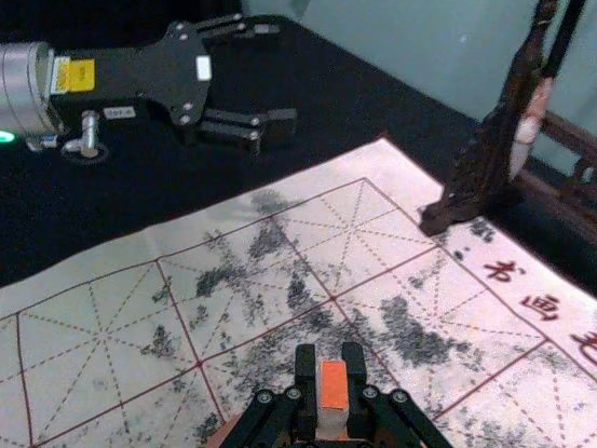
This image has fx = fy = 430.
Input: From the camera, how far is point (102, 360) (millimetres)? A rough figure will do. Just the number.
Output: 273
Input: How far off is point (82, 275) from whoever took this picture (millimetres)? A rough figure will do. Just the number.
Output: 322
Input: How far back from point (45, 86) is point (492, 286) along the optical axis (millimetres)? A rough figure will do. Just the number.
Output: 43
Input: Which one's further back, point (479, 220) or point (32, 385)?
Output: point (479, 220)
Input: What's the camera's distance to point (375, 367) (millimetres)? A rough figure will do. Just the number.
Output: 261
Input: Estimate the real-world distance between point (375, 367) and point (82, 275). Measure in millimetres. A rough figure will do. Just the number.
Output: 224
